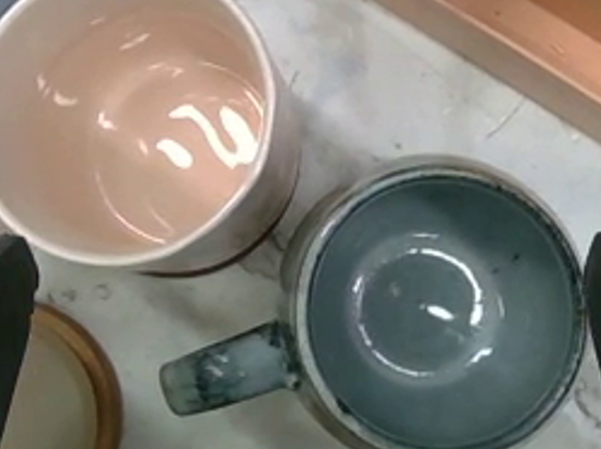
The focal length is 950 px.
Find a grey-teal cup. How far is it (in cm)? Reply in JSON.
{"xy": [445, 312], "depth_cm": 33.5}
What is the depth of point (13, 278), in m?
0.139
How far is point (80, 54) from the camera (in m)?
0.302
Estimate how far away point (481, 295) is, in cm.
33.8
